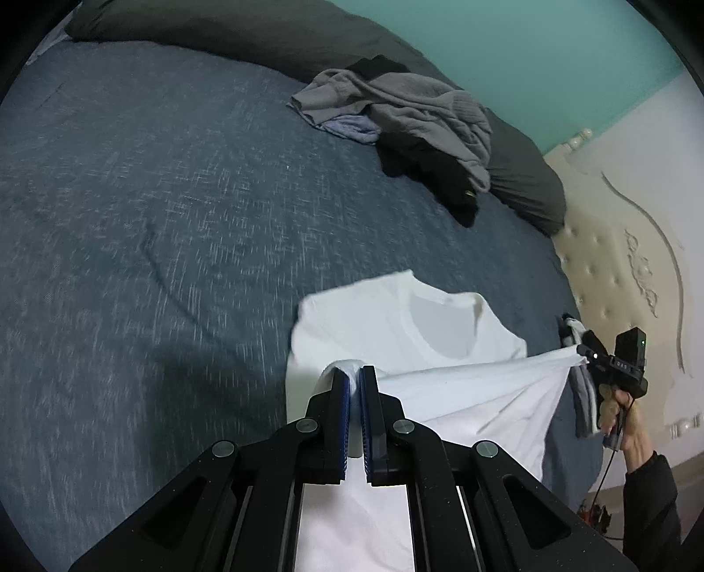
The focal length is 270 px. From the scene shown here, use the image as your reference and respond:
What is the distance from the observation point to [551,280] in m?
0.803

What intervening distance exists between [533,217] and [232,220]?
105.6 centimetres

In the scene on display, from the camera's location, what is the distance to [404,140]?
41.9 cm

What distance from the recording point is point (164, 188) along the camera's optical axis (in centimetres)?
19.8

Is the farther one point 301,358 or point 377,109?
point 377,109

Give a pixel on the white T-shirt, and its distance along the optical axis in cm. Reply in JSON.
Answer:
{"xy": [395, 326], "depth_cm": 28.1}

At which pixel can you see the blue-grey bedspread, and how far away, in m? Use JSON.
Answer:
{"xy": [154, 220], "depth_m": 0.183}

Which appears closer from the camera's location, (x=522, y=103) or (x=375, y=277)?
(x=375, y=277)

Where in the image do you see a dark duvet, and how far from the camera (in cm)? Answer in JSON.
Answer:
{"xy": [523, 185], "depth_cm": 73.2}

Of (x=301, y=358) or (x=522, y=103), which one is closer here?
(x=301, y=358)

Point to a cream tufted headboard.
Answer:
[624,273]

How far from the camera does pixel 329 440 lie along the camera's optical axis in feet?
0.230

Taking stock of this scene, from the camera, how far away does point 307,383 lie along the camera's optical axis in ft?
0.679

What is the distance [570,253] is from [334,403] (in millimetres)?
1276

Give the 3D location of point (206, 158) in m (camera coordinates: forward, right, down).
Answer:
(0.238, -0.160, -0.156)

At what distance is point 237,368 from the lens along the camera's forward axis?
0.605 feet

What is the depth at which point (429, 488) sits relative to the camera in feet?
0.164

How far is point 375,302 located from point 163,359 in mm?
201

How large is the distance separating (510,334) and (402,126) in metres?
0.432

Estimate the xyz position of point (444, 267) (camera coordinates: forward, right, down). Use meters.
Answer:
(0.416, 0.148, -0.052)

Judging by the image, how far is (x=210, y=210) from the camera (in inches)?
8.65
